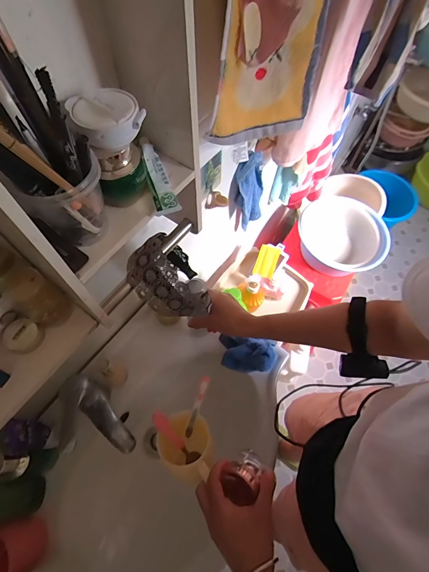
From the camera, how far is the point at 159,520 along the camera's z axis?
1.897 ft

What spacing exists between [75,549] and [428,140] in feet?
7.204

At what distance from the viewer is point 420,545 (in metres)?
0.258

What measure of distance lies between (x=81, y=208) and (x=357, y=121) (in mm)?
1754

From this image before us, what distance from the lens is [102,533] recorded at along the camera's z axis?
0.536m

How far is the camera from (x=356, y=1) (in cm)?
59.4

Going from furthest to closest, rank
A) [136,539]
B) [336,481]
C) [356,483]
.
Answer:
[136,539]
[336,481]
[356,483]

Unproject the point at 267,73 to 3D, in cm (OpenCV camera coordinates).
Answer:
(7.2, -28.9, 42.3)

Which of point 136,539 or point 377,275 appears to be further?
point 377,275

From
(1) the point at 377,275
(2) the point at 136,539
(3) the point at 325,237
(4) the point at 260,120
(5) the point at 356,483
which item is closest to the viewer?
(5) the point at 356,483

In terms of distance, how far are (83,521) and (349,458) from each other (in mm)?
459

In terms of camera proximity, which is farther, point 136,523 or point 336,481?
point 136,523

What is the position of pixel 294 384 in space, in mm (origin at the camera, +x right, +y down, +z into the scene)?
(362, 445, 1413)

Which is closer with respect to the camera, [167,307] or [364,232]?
[167,307]

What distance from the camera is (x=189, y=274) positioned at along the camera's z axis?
537 millimetres

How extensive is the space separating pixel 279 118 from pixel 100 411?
0.538 meters

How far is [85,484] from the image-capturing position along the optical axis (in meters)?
0.580

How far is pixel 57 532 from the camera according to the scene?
1.668 feet

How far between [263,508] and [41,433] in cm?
35.3

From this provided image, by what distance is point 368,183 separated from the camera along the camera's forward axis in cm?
131.2

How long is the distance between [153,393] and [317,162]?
928 millimetres

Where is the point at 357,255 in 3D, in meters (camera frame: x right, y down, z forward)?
(0.528, -0.113, 1.152)

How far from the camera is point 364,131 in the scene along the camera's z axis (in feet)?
5.722
